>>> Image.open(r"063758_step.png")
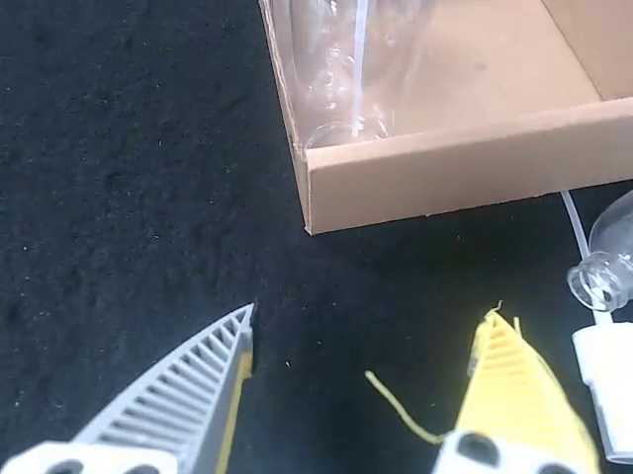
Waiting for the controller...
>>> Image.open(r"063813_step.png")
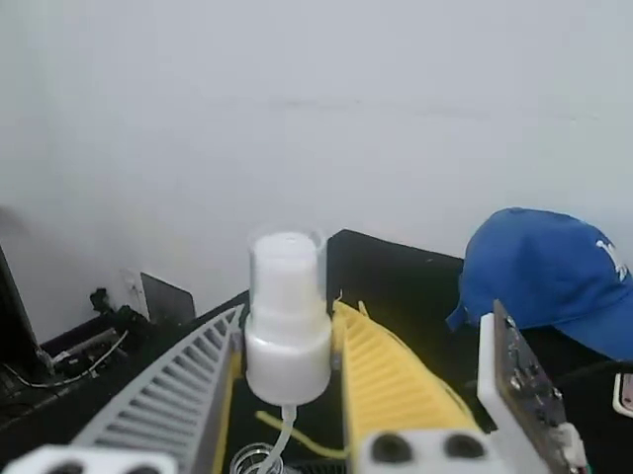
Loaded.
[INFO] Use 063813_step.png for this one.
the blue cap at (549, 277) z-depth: 21.3 inches.
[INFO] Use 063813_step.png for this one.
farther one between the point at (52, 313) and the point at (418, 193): The point at (52, 313).
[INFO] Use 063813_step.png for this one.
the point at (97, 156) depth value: 55.5 inches.
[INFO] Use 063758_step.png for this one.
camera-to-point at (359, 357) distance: 6.5 inches.
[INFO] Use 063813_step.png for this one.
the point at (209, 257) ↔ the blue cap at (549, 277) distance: 36.3 inches.
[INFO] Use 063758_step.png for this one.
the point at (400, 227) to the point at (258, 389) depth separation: 1.0 inches.
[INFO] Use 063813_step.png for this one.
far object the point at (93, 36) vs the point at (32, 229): The point at (32, 229).
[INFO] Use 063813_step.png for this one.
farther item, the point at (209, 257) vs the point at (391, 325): The point at (209, 257).
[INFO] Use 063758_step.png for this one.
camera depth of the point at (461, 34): 9.2 inches.
